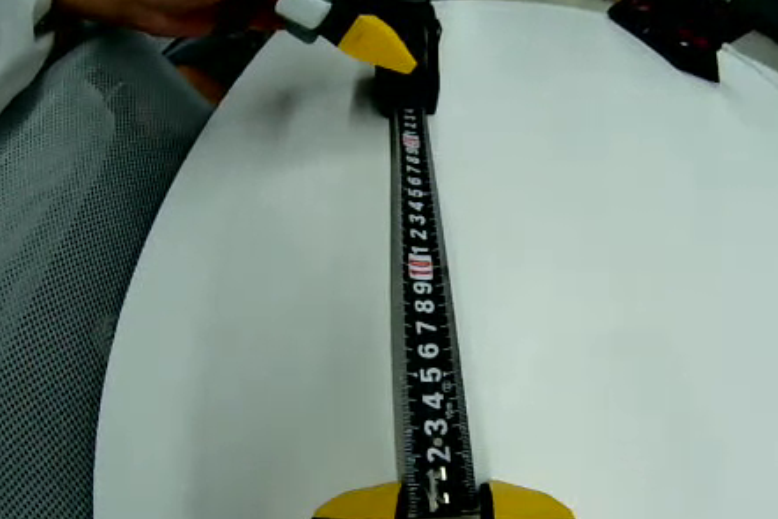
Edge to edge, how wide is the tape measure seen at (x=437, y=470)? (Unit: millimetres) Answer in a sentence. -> The physical width of the tape measure seen at (x=437, y=470) comes out to 25 millimetres.
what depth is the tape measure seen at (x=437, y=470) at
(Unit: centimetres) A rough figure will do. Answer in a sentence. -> In this image, the depth of the tape measure seen at (x=437, y=470) is roughly 11 centimetres.
